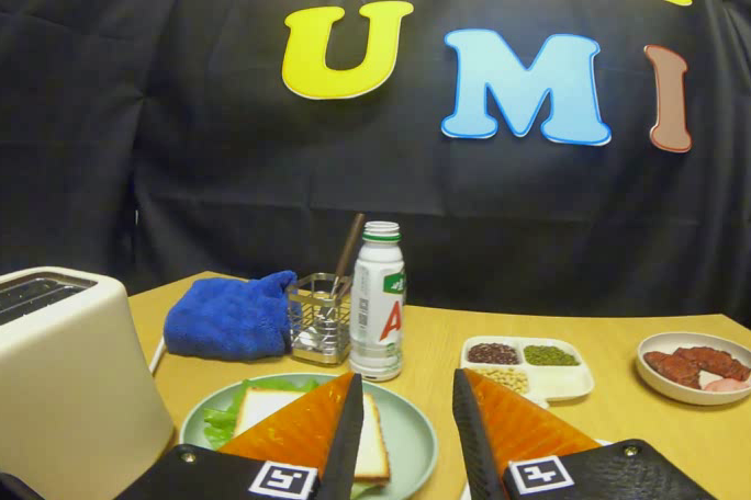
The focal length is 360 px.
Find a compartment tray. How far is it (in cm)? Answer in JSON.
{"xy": [568, 384], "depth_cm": 35.5}
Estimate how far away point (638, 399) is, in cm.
31.4
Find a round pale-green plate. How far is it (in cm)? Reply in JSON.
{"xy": [414, 450], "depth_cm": 24.5}
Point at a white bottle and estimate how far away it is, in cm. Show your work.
Pixel: (379, 302)
Opposite edges: (350, 299), (404, 302)
Size in pixels = √((404 - 350)² + (302 - 299)²) = 54 px
Real size ≈ 5.8 cm
Depth = focal length × real size / size in pixels = 360 × 5.8 / 54 = 38.7 cm
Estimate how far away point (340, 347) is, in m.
0.42
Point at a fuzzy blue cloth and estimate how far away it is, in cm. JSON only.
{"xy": [231, 316], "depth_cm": 40.2}
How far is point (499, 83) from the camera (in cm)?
69.9
